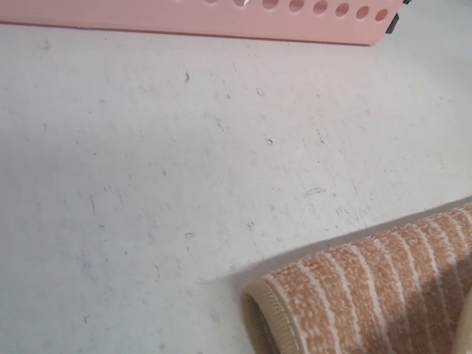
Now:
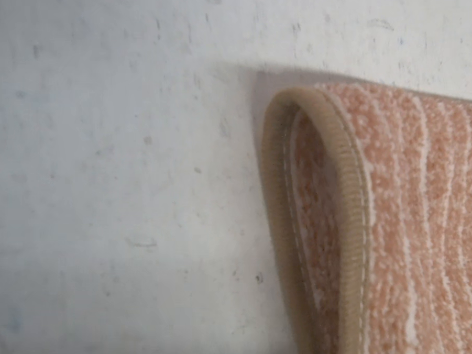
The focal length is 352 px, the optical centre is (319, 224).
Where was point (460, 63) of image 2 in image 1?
[390, 186]
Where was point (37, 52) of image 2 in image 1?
[87, 319]
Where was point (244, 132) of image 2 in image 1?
[229, 313]
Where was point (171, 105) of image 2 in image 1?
[173, 317]
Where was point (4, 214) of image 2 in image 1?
out of view
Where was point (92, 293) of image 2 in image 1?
out of view
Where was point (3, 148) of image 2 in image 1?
out of view
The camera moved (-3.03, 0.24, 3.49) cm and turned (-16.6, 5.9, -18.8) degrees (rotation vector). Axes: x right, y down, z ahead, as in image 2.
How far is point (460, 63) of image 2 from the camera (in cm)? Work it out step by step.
Match in image 1: (390, 186)
Lens distortion: small, but non-square pixels can throw off triangulation
Estimated depth ~ 16.5 cm
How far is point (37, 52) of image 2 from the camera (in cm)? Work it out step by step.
Match in image 1: (87, 319)
Lens distortion: small, but non-square pixels can throw off triangulation
Estimated depth ~ 7.4 cm
